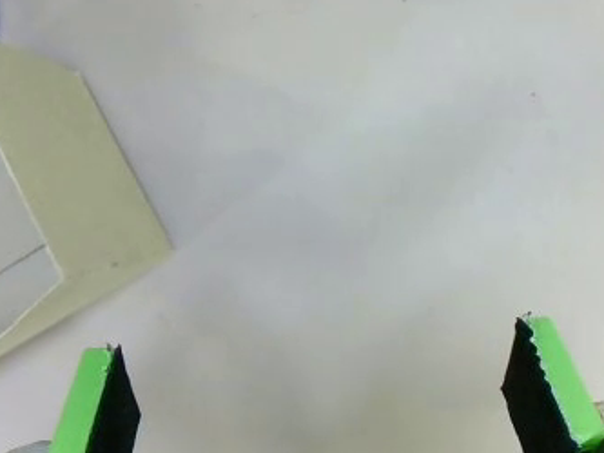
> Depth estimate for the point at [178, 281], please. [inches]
around 9.6 inches
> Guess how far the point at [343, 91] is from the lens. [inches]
around 9.3 inches
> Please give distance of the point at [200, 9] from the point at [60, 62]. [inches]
around 2.4 inches
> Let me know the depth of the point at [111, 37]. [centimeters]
around 24.5 centimeters
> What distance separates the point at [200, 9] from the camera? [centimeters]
around 24.2 centimeters
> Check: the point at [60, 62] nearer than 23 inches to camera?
yes
